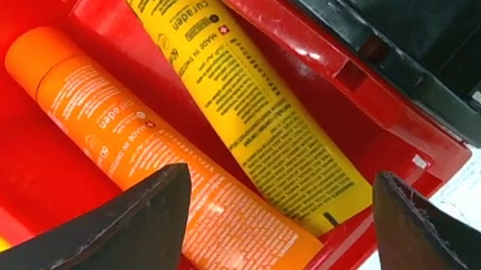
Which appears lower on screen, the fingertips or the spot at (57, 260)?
the spot at (57, 260)
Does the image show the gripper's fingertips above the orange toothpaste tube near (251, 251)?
yes
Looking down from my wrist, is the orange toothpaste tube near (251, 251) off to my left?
yes
